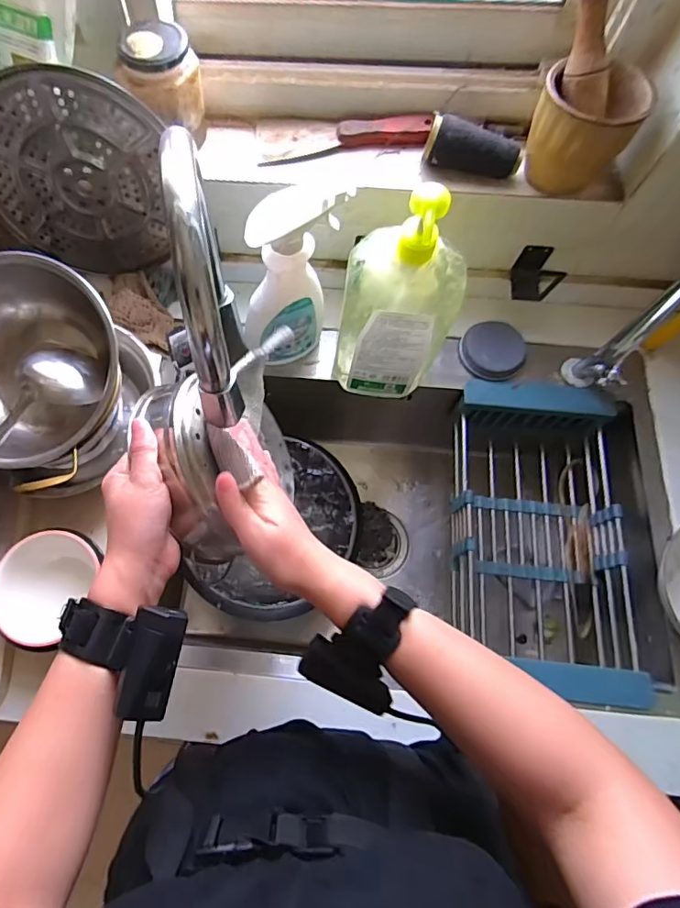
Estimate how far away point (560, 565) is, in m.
0.61
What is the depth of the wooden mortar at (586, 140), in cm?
53.9
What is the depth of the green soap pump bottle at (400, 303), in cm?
55.3
